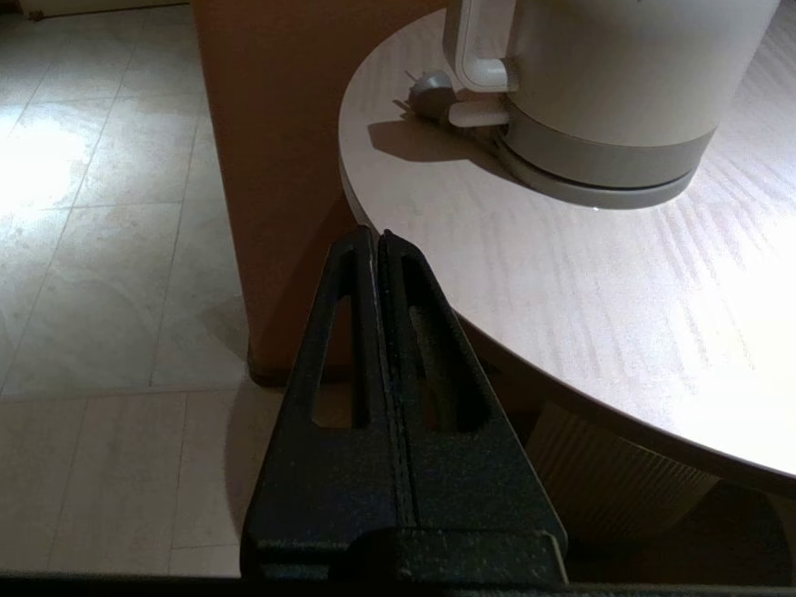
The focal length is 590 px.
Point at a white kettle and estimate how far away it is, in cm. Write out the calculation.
Pixel: (641, 14)
Edges: (456, 75), (741, 75)
Size in pixels = 741 - 456 = 285 px
True size: about 16.4 cm
Distance from the camera = focal length * true size / size in pixels = 590 * 16.4 / 285 = 34.0 cm
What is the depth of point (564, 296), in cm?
34.6
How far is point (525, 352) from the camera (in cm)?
31.8
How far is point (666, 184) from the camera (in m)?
0.387
